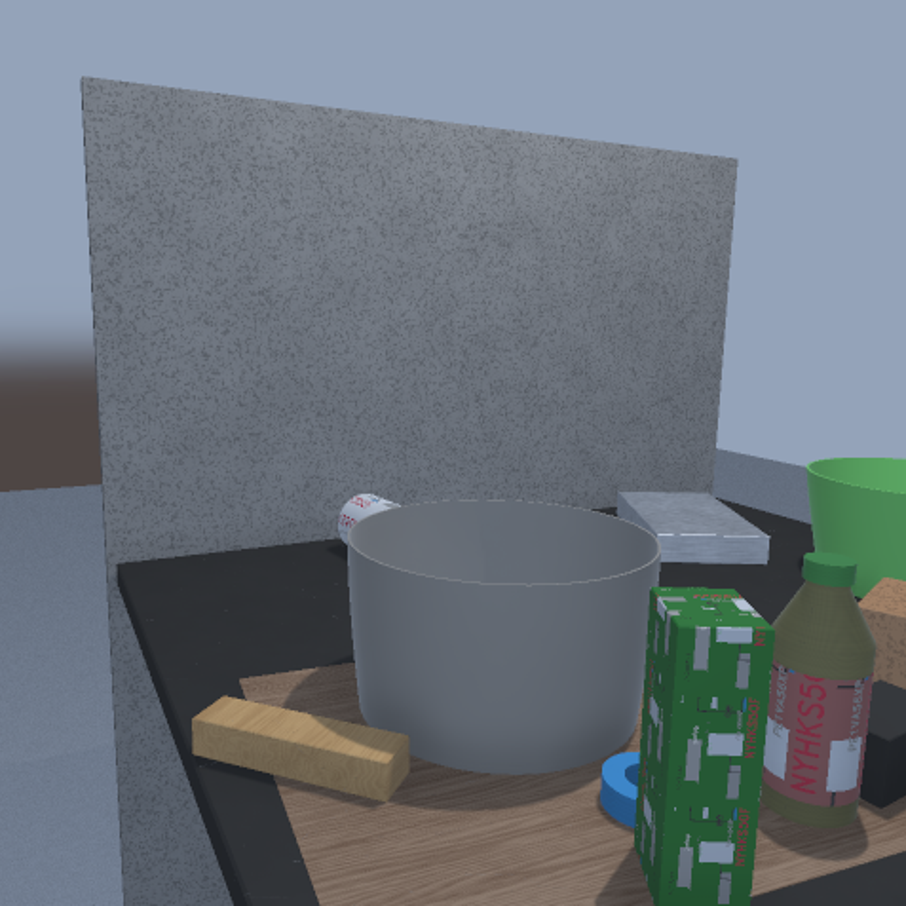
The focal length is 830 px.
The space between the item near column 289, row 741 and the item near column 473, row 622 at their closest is 17 mm.
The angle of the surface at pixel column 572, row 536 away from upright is 2 deg.
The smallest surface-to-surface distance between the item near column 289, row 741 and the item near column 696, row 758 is 153 mm.
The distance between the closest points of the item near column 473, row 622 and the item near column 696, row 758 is 76 mm.
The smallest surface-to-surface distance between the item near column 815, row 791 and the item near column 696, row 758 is 63 mm.
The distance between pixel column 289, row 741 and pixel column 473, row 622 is 148 mm.
